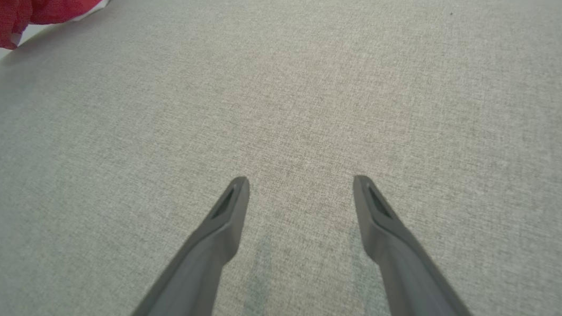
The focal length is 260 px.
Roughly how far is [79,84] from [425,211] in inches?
12.44

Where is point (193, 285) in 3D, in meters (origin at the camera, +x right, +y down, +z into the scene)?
(-0.022, 0.032, 0.064)

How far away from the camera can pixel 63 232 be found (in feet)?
0.57

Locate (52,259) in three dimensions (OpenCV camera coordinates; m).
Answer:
(-0.148, 0.066, 0.166)

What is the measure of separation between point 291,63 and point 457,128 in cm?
12.9

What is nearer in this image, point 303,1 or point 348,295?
point 348,295

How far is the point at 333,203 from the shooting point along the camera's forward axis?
0.14 metres

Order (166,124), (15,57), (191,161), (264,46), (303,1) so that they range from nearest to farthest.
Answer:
(191,161), (166,124), (264,46), (303,1), (15,57)

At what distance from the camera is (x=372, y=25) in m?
0.23

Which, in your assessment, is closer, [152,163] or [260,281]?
[260,281]

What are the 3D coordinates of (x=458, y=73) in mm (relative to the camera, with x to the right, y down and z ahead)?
(126, -60, 179)

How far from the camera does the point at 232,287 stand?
5.18 inches

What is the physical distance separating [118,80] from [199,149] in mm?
135

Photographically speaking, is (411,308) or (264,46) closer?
(411,308)

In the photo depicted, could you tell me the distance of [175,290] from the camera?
0.06 m

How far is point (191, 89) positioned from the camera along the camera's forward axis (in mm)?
218

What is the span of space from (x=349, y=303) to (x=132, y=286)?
0.12 m

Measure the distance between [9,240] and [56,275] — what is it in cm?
6.1

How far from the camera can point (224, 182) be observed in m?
0.16

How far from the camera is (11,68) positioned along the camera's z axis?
1.053ft

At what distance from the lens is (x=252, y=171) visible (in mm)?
162

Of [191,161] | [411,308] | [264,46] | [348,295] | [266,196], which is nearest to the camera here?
[411,308]

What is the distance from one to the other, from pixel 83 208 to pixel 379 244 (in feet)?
0.63
